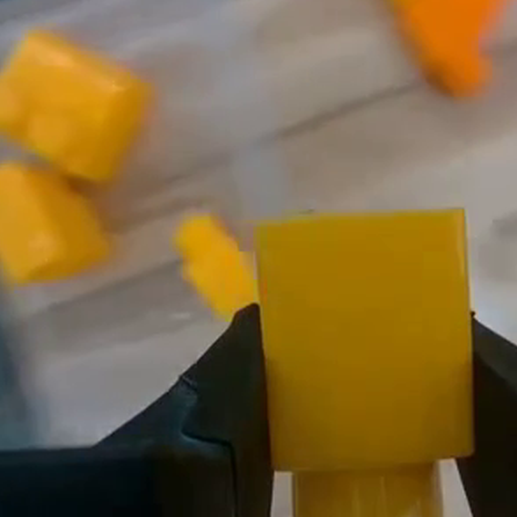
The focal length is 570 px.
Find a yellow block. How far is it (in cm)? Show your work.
Position in the image: (363, 273)
Endpoints: (359, 215), (375, 466)
Size in pixels = sqrt((375 - 359)^2 + (466 - 215)^2) = 252 px
True size ≈ 3.7 cm
Distance = focal length * true size / size in pixels = 570 * 3.7 / 252 = 8.4 cm
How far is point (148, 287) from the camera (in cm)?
34.2
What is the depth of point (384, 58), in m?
0.34
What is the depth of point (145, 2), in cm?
33.9
